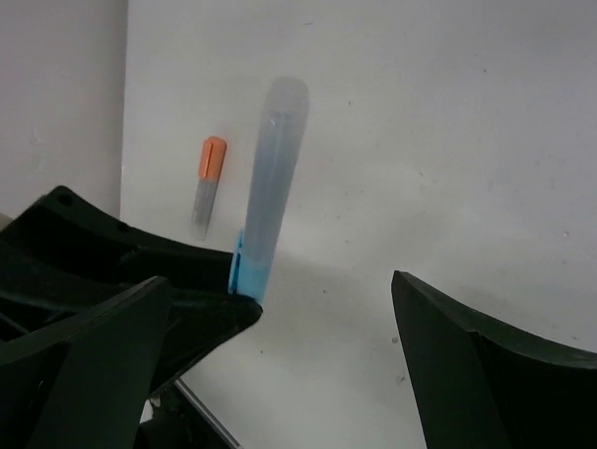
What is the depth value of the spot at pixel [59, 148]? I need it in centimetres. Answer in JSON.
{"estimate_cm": 59.7}
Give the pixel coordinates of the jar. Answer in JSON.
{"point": null}
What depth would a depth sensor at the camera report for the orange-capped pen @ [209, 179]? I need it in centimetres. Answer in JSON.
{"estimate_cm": 41.2}
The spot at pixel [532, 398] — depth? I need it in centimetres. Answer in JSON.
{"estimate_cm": 6.2}
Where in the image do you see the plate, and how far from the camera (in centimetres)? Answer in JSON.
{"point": null, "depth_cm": null}
